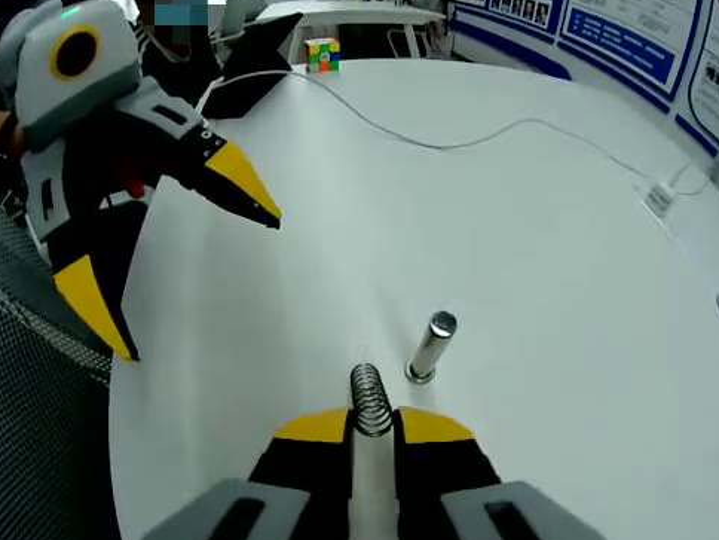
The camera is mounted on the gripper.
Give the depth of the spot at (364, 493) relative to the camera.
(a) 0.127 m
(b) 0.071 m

(a) 0.127 m

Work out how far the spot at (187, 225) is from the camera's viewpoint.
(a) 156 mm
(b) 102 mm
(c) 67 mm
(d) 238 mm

(d) 238 mm

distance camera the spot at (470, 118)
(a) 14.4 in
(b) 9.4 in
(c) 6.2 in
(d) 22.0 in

(a) 14.4 in

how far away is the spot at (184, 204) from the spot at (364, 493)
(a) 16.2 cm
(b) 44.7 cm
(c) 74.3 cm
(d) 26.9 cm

(d) 26.9 cm

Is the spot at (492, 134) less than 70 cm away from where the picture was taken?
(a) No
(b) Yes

(b) Yes

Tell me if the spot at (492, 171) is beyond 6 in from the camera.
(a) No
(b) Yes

(b) Yes

